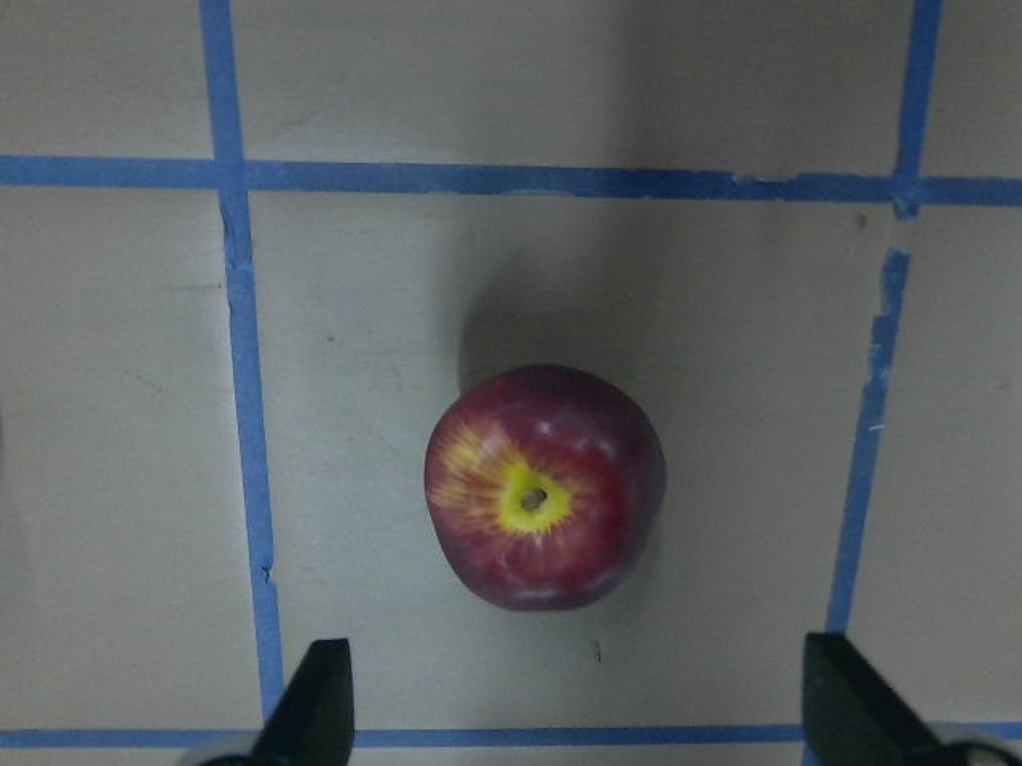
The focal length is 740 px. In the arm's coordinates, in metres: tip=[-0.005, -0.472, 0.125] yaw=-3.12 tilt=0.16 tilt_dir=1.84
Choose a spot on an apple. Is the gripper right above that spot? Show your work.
Apple: pixel (545, 461)
Going straight down, the gripper lands at: (551, 535)
Error right in the image ≈ -0.001 m
Error up in the image ≈ 0.021 m
Image right, in the arm's axes = (cos(yaw), sin(yaw)) = (cos(-3.12), sin(-3.12)) = (-1.000, -0.022)
Image up, in the arm's axes = (-sin(yaw), cos(yaw)) = (0.022, -1.000)
Move = error right · image right + error up · image up = -0.001 · (-1.000, -0.022) + 0.021 · (0.022, -1.000) = (0.001, -0.021) m
Goal = tip + move = (-0.005, -0.472) + (0.001, -0.021) = (-0.004, -0.493) m
Distance to move = √(0.001² + (-0.021)²) = 0.021 m
Lined up (within 0.02 m)? 0.021 ≥ 0.02, so no
